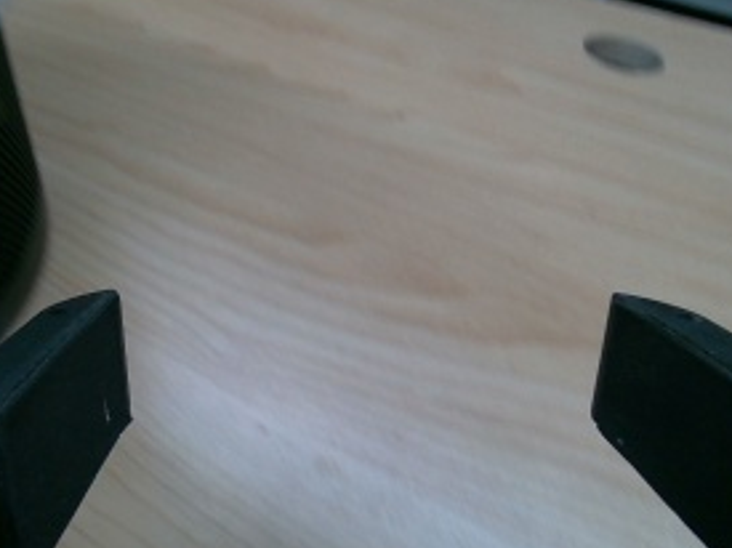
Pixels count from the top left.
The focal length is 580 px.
> what depth is the surface at (x=288, y=283) at
(in meters) Digits only.
0.211
> what depth is the grommet at (x=624, y=51) at
(in meters) Digits only.
0.384
> what depth is the surface at (x=373, y=283) at
(in meters) Digits only.
0.218
> what depth is the surface at (x=429, y=421) at
(in meters) Digits only.
0.182
> what depth is the surface at (x=33, y=83) at
(in meters) Digits only.
0.276
> what depth is the surface at (x=568, y=113) at
(in meters) Digits only.
0.322
> The surface at (x=384, y=94) or the surface at (x=453, y=333), which one's closer?
surface at (x=453, y=333)
> Between the surface at (x=373, y=283) and the grommet at (x=624, y=51), how far is it? (in meters) Digits only.
0.273
